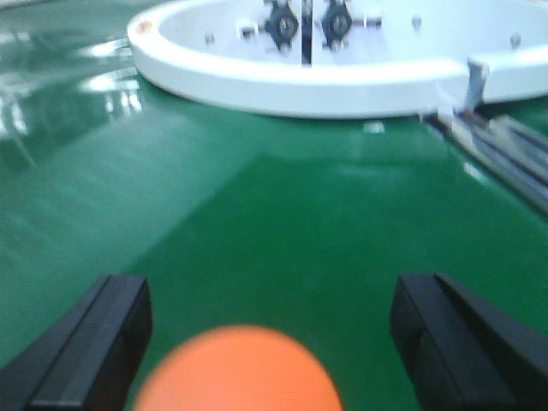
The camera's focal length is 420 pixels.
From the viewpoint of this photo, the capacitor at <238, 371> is 97 mm away.
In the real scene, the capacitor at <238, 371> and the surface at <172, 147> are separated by 279 mm, point to point.
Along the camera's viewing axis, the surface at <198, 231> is 262 mm out.
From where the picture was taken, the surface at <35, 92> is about 471 mm away.
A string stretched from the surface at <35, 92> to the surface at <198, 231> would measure 331 mm.
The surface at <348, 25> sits 830 mm from the camera.
